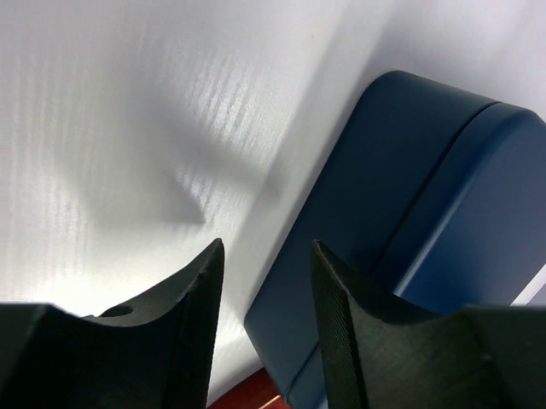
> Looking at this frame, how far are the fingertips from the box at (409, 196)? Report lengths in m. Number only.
0.064
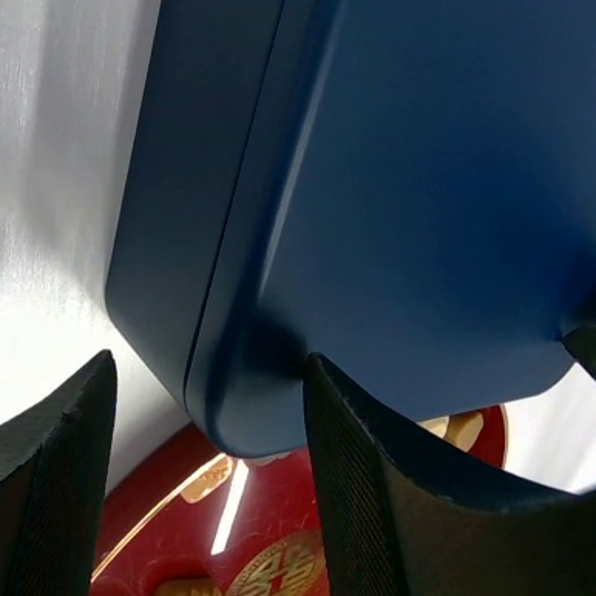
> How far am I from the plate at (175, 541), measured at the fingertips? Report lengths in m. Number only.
0.136
